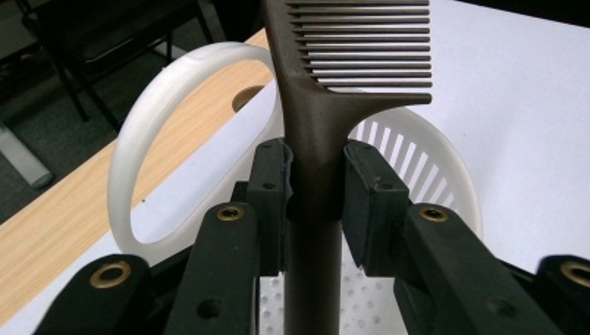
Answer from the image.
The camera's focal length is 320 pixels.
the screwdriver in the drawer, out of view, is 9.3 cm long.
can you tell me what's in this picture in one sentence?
a black robot gripper is holding a dark brown comb upright in front of a white plastic basket with a looped handle, on a table that's partly covered in white.
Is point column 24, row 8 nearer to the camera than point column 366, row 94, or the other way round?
point column 366, row 94
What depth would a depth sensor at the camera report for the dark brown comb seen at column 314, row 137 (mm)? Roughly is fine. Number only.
99
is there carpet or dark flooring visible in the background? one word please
yes
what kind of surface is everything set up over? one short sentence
it's a light wood table with a white sheet or surface over part of it.
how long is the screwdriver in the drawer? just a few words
9.3 cm long
